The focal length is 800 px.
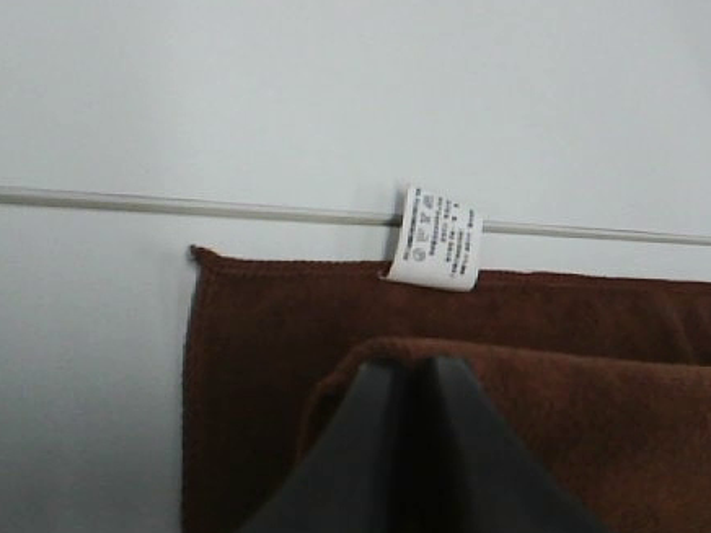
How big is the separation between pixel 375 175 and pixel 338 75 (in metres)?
0.037

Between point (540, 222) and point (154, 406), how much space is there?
0.467 ft

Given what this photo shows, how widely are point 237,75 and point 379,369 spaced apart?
152mm

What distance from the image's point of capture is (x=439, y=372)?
11.1 centimetres

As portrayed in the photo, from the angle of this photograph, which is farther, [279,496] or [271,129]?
[271,129]

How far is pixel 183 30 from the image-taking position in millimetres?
241

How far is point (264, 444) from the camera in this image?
0.197 m

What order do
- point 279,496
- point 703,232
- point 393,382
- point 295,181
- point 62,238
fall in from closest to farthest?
point 279,496 → point 393,382 → point 62,238 → point 295,181 → point 703,232

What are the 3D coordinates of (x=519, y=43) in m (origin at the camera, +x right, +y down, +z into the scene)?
(0.064, -0.088, 0.308)

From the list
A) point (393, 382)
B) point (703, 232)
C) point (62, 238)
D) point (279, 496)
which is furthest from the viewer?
point (703, 232)

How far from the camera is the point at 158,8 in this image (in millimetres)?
240

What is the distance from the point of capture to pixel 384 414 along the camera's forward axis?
3.95 inches

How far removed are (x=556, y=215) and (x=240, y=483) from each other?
144 mm

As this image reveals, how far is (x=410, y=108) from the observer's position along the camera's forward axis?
267mm

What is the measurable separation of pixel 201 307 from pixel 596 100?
18.9 centimetres

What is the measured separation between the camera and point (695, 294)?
11.35 inches

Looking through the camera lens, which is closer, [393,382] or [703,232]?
[393,382]

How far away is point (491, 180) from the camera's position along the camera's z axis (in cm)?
26.9

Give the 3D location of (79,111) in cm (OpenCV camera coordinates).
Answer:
(-7.2, -4.1, 21.5)

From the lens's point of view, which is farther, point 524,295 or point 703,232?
point 703,232

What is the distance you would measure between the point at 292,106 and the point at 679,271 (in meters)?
0.155

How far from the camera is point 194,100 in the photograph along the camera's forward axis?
0.760ft

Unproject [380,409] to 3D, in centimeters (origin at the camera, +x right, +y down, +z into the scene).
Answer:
(0.3, 1.8, 10.1)
